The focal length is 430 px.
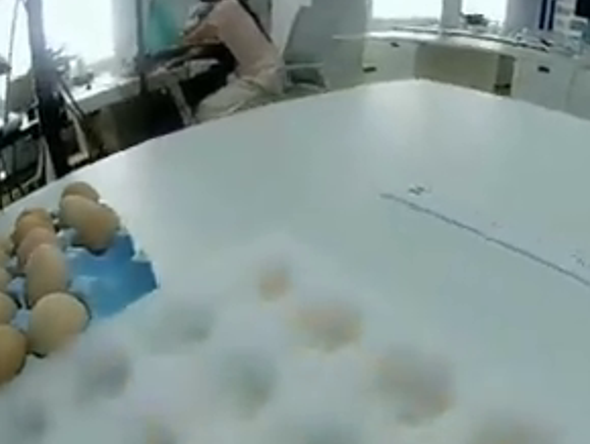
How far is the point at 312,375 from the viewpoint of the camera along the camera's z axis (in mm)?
172

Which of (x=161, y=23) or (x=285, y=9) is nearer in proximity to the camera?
(x=161, y=23)

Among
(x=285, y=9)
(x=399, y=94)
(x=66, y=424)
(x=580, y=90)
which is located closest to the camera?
(x=66, y=424)

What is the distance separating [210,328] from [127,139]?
88.56 inches

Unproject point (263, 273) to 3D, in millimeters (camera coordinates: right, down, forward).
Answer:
(-18, 29, 244)

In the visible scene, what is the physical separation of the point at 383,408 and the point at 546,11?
8.133 metres

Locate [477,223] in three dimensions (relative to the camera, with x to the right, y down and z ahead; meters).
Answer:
(0.149, -0.002, 0.332)

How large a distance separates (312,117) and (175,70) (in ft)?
5.216

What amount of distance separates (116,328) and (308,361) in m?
0.110

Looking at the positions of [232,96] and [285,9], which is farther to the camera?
[285,9]

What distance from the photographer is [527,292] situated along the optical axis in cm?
24.4

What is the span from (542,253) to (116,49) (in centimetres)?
452.0

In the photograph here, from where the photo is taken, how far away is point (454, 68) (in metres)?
3.069

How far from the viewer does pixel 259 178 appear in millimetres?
462

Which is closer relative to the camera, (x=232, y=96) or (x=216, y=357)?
(x=216, y=357)

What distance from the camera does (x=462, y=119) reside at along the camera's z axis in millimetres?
649

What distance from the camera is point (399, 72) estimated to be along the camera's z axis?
3.021 metres

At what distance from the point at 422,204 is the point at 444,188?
4.5 cm

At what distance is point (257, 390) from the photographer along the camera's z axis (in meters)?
0.168

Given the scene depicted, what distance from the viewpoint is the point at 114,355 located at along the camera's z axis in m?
0.197

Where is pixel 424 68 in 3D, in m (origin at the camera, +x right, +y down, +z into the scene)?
(0.859, -1.162, 2.923)

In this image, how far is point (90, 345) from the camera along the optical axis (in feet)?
0.674

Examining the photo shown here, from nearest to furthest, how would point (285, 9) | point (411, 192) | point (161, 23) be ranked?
1. point (411, 192)
2. point (161, 23)
3. point (285, 9)
